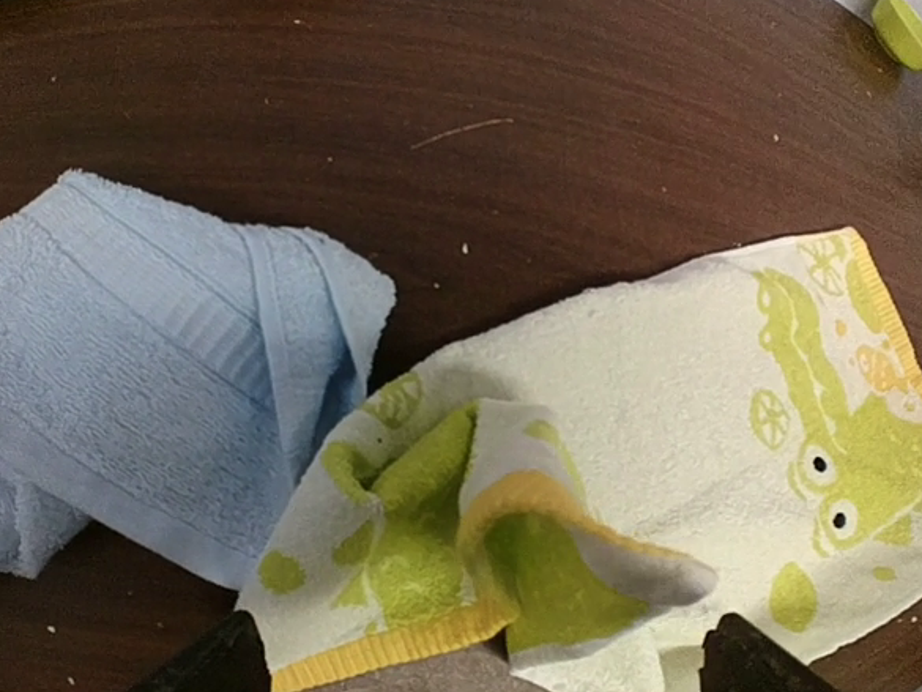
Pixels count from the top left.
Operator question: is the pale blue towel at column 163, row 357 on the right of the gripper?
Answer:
Nope
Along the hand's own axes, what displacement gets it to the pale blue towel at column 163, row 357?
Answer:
Left 97 mm, up 34 mm, forward 67 mm
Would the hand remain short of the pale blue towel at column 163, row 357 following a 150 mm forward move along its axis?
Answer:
Nope
